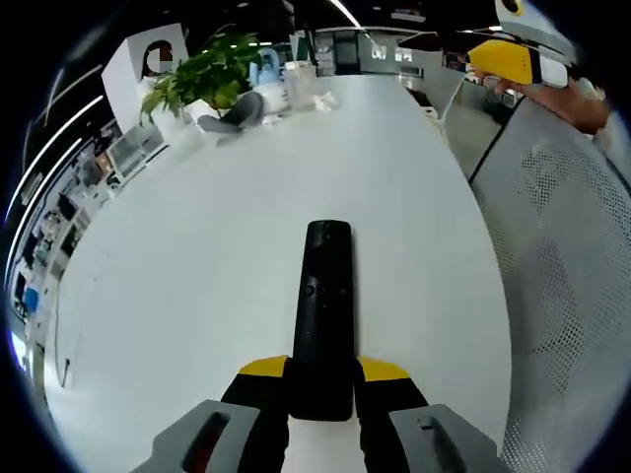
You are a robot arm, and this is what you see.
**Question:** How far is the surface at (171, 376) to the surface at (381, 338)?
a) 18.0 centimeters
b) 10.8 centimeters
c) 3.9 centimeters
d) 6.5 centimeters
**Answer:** a) 18.0 centimeters

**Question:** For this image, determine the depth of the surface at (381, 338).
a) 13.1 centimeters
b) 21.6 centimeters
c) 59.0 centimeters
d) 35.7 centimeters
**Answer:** a) 13.1 centimeters

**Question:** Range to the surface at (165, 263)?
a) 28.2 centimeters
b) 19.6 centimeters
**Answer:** b) 19.6 centimeters

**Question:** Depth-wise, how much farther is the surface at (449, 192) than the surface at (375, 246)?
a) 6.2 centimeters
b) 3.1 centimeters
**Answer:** b) 3.1 centimeters

